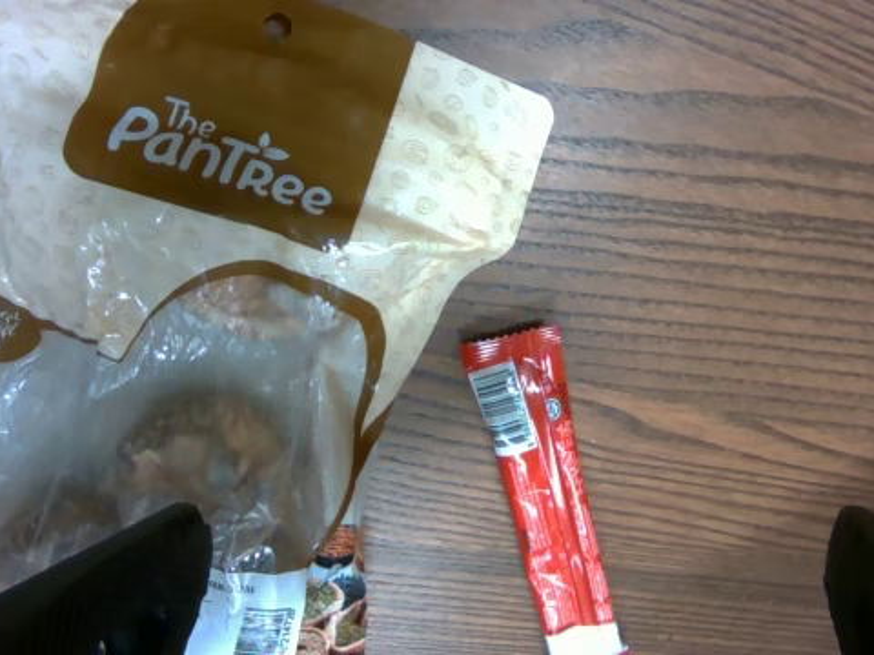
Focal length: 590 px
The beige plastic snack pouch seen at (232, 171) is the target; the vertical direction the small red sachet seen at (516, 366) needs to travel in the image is up.
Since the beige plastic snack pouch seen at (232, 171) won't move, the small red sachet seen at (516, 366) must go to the left in the image to meet it.
